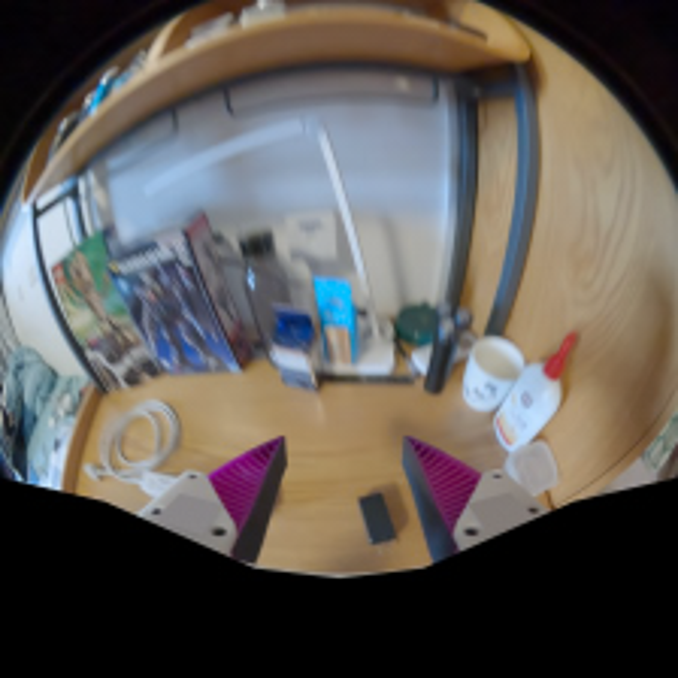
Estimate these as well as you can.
<question>At which pixel can you see a small dark charger block, and how far away, in inches? Answer none if you can't see it.</question>
<answer>(376, 516), 9.9 inches</answer>
<question>Where in the image can you see the wooden desk? Answer none if you can't see it.</question>
<answer>(334, 425)</answer>
<question>Find a blue box. Give the pixel, then the depth in inches. Answer none if you can't see it.</question>
<answer>(334, 316), 15.8 inches</answer>
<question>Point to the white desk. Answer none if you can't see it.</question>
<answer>none</answer>
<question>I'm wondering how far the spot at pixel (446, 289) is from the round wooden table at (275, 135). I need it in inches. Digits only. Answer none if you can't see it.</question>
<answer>none</answer>
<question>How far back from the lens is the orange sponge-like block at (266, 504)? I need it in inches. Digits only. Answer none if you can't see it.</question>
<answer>none</answer>
<question>Give a pixel on a white mug, and its distance along the optical axis in inches. Answer none if you can't see it.</question>
<answer>(491, 370), 13.5 inches</answer>
